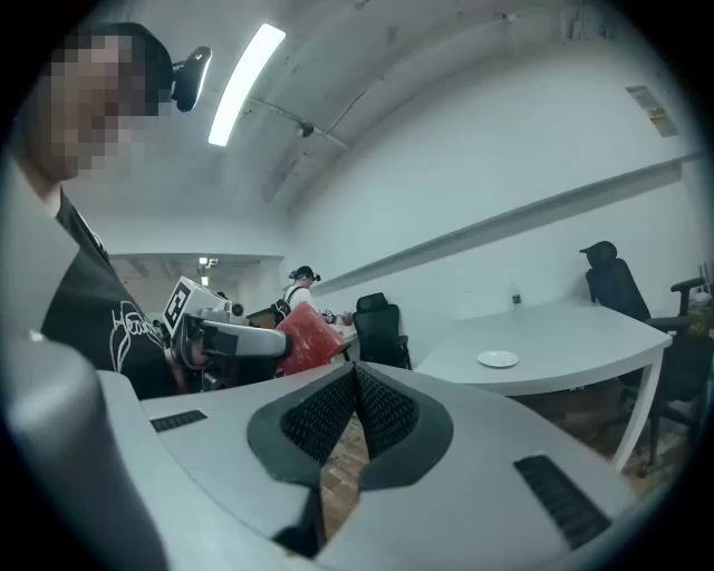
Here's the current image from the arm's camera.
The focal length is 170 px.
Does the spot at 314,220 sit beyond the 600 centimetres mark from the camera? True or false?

False.

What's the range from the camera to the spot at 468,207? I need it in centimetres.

110.7 centimetres.

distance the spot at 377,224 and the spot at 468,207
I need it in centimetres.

87.3 centimetres.

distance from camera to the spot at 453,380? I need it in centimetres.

50.7 centimetres.

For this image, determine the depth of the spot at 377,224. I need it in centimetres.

169.3 centimetres.

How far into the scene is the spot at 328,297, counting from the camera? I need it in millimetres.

2523 millimetres.

